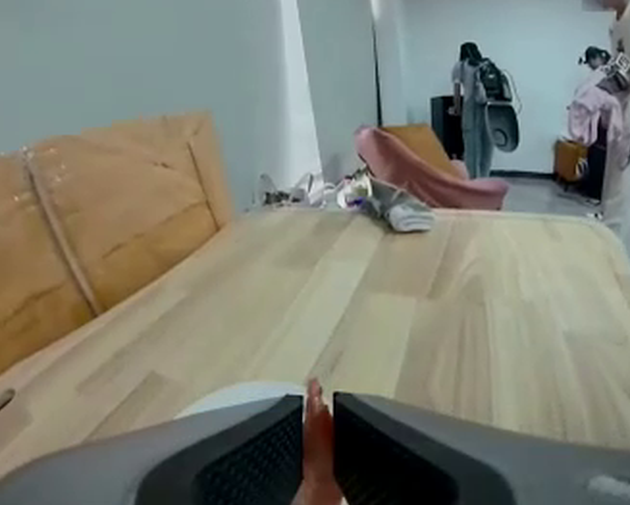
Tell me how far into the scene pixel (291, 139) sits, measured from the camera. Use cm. About 146.4 cm from the camera.
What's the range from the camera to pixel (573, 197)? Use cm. About 271.4 cm.
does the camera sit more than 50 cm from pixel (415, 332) No
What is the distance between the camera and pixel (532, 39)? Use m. Estimated at 2.672 m.
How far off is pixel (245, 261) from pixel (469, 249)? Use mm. Somewhere around 353 mm.
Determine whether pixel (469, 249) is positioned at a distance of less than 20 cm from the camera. No
